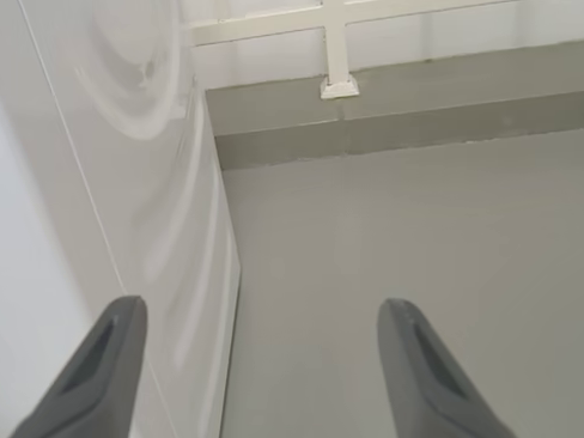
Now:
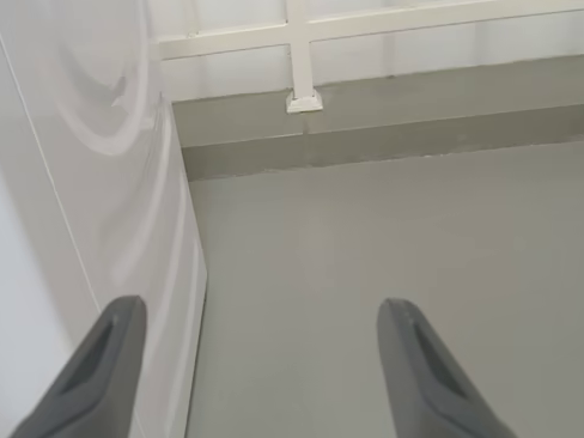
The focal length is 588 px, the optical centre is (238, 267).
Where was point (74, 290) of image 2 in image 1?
[104, 286]
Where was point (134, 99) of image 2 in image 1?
[165, 85]
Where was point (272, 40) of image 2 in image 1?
[306, 23]
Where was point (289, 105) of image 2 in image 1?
[323, 91]
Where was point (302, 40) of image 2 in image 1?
[337, 22]
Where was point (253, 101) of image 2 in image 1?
[286, 87]
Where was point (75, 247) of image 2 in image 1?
[104, 237]
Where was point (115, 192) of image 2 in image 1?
[146, 179]
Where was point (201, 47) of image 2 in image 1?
[232, 32]
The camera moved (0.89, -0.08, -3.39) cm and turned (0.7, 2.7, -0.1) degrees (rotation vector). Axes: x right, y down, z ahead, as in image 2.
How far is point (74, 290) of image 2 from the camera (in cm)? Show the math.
Same point in image 1: (104, 286)
Lens distortion: small
Without the rotation = (104, 286) rotated by (-0.7, -2.7, 0.1) degrees = (74, 293)
Shift in y = 293 − 290 = 3 px, too small to triangulate
Depth by eye ≈ 38.8 cm
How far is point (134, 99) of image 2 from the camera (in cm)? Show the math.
Same point in image 1: (165, 85)
Lens distortion: small
Without the rotation = (165, 85) rotated by (-0.7, -2.7, 0.1) degrees = (137, 91)
Shift in y = 91 − 99 = -8 px, too small to triangulate
Depth by eye ≈ 57.6 cm
